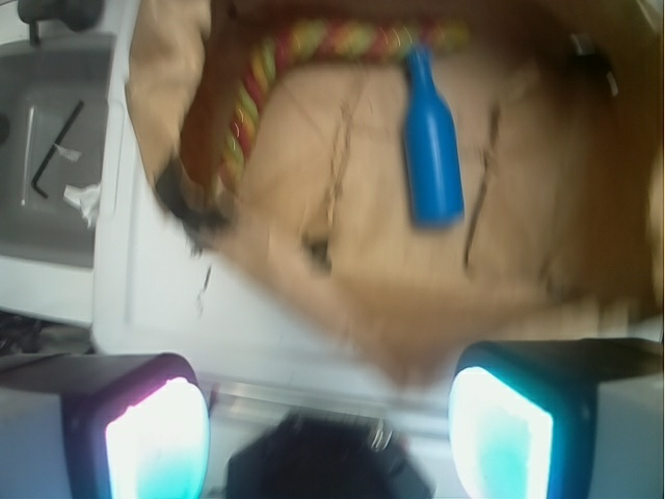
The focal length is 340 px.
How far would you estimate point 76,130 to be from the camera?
0.28m

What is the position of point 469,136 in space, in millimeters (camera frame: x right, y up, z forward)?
(106, 81, 233)

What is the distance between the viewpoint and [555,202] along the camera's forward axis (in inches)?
8.81

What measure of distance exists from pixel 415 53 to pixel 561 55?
0.10 m

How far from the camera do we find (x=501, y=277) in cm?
22.7

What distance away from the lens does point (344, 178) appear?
243mm

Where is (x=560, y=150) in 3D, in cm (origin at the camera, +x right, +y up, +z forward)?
(16.8, 7.1, 22.4)

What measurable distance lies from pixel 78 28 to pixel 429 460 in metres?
0.45

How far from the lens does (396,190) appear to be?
23.8 cm

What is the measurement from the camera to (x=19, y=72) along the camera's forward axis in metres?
0.29

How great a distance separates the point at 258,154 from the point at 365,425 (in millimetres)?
208

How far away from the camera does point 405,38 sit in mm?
229

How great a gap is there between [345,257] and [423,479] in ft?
0.53

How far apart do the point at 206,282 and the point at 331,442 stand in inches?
5.75

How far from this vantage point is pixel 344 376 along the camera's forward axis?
0.785ft

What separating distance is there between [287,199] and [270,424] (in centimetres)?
16.3

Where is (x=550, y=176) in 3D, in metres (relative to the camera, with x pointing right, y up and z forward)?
(0.160, 0.053, 0.225)

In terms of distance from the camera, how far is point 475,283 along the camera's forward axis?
229mm
